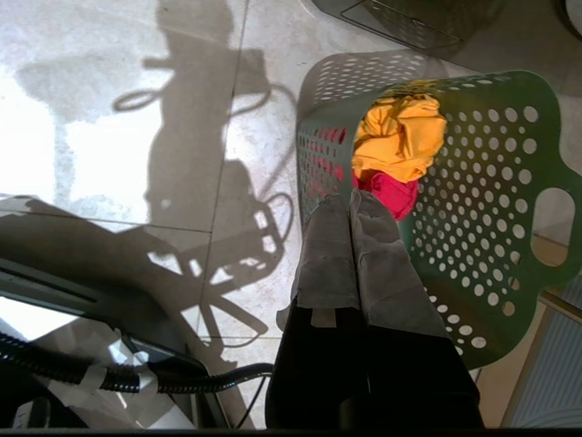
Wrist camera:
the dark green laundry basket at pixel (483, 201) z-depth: 552 mm
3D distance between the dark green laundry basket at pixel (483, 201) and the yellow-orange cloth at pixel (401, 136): 161 mm
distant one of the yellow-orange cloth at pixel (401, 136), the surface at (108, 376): the yellow-orange cloth at pixel (401, 136)
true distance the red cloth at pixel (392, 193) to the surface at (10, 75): 590 mm
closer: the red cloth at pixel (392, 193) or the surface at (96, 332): the surface at (96, 332)
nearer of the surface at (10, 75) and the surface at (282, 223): the surface at (10, 75)
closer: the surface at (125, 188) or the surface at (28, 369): the surface at (28, 369)
